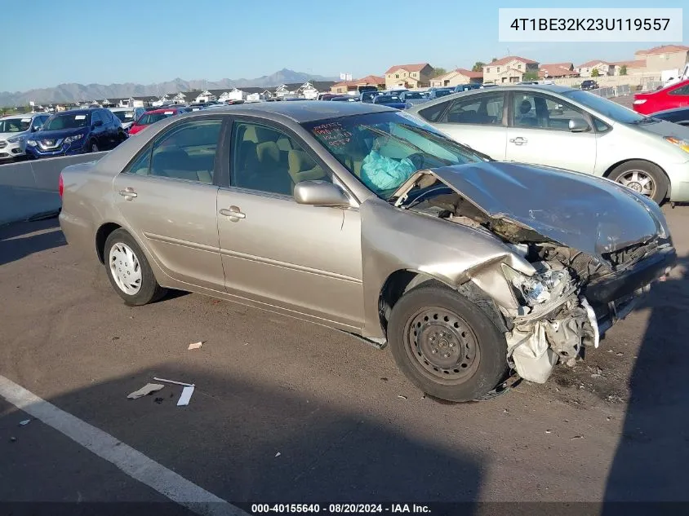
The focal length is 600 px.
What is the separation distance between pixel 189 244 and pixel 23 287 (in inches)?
104

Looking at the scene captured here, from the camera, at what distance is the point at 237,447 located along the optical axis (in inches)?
128

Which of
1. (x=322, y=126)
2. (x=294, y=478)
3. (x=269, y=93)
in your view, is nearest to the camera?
(x=294, y=478)

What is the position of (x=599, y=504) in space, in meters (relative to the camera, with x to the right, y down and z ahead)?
(1.14, 1.10, 2.69)

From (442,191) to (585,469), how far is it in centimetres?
186

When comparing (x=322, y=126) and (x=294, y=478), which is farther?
(x=322, y=126)

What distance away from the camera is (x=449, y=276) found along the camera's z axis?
3.35 meters

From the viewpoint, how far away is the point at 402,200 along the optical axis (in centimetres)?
378

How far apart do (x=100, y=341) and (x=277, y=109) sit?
2.29 m

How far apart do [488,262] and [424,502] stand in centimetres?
127

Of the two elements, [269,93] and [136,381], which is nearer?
[136,381]

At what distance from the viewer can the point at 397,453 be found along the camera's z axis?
3.12 meters

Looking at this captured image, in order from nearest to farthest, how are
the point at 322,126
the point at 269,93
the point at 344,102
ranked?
the point at 322,126 → the point at 344,102 → the point at 269,93

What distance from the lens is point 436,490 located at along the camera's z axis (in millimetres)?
2828

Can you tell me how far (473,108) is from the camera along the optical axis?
8280mm

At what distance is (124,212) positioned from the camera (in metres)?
5.07

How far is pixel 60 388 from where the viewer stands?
13.2ft

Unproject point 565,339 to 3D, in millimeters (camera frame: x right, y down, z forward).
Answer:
(1210, 447, 3310)

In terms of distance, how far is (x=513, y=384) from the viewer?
3.78 m

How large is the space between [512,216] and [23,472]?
297 cm

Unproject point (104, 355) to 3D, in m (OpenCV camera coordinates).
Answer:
(-1.80, 0.73, 4.52)

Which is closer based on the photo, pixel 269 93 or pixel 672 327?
pixel 672 327

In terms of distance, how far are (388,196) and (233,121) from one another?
4.80 ft
